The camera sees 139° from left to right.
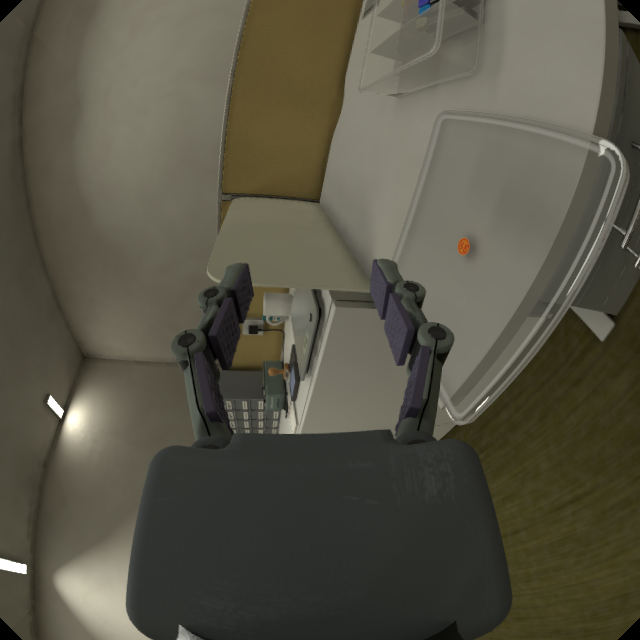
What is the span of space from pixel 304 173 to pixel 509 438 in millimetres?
1212

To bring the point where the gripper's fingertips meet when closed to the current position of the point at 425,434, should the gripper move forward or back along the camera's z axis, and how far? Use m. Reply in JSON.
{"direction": "back", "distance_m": 0.076}

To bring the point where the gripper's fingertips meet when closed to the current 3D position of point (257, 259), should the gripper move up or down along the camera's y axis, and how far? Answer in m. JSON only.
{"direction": "up", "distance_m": 0.081}

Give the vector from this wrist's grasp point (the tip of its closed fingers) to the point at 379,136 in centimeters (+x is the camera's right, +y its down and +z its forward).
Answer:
(10.5, -29.3, 22.3)

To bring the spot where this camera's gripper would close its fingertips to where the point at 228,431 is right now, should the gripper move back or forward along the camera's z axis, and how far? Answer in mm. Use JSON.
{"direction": "back", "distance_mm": 63}

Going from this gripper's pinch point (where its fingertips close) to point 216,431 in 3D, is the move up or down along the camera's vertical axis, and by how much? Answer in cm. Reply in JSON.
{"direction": "down", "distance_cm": 5.0}

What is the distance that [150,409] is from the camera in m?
1.709

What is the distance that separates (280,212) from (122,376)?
2200mm

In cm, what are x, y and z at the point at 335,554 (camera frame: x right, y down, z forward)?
(0.3, 3.9, 3.2)

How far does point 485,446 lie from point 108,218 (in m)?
2.403

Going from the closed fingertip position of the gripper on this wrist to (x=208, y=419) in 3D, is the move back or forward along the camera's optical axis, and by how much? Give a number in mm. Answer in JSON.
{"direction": "back", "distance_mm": 66}

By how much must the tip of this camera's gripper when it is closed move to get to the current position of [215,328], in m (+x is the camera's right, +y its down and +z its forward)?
(-0.037, 0.019, -0.040)

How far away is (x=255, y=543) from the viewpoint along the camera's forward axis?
0.033 m

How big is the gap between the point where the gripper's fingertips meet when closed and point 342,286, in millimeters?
254

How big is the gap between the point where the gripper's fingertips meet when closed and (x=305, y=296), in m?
0.443

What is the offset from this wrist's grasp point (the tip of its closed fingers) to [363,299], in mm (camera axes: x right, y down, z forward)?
(83, -21, 329)

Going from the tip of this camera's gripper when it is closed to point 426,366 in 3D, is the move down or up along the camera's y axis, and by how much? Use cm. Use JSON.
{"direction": "down", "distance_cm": 3.2}

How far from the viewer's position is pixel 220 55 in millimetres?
787

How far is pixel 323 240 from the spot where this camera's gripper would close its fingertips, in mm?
404

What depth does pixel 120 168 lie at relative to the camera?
104.2 cm
